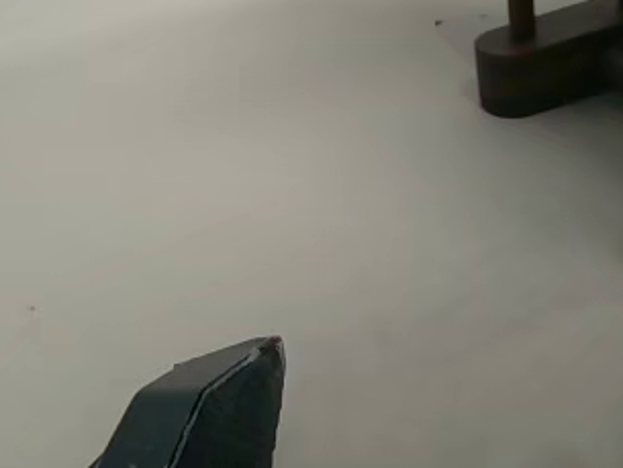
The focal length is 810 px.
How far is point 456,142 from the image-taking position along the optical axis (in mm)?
226

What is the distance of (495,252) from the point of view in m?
0.178

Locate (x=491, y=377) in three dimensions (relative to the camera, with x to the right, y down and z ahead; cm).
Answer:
(3.3, 2.7, 14.6)

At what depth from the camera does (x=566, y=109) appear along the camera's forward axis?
0.231 metres

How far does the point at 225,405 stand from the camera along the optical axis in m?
0.083

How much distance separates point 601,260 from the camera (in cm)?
16.9

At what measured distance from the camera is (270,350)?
0.333 ft

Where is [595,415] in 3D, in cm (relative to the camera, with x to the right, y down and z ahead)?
(4.9, 3.1, 13.2)

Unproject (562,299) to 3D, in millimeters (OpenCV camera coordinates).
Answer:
(52, 13, 161)

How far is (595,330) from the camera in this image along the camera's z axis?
0.496ft

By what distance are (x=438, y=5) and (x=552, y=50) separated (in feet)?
0.296

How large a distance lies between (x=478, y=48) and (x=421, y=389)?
0.418 ft

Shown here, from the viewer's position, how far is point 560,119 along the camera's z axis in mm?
227

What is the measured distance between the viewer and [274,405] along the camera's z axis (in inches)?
3.98
